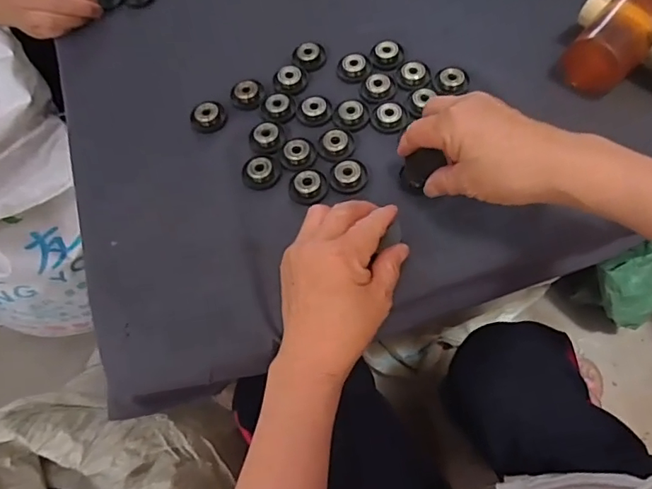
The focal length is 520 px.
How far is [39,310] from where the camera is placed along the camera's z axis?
2.359 feet

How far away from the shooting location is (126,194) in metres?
0.464

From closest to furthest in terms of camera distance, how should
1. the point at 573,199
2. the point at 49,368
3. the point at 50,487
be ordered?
the point at 573,199 → the point at 50,487 → the point at 49,368

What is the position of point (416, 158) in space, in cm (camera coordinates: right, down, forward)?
(7.1, -6.7, 40.2)

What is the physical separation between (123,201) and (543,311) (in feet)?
2.304

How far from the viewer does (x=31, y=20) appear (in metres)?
0.561

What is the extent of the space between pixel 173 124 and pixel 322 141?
0.484ft

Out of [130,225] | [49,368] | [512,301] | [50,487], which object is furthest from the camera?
[49,368]

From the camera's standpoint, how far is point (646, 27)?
1.338 feet

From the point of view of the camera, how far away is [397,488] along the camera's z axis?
1.468 ft

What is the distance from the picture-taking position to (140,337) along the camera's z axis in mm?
401

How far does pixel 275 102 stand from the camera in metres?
0.477

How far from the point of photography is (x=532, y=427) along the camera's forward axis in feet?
1.326

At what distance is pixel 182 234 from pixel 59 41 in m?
0.300

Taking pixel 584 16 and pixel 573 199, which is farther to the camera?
pixel 584 16

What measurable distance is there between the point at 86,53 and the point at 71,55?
1.7cm

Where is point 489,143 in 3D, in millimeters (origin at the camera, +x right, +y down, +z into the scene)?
(102, -63, 317)

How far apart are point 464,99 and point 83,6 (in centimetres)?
43.3

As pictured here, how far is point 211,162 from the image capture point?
46.6 cm

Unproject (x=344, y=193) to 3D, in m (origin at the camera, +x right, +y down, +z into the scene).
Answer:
(0.016, -0.043, 0.435)

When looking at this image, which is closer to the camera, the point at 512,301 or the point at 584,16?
the point at 584,16

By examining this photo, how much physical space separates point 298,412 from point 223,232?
0.549 ft

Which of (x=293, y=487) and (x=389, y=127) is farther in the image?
(x=389, y=127)
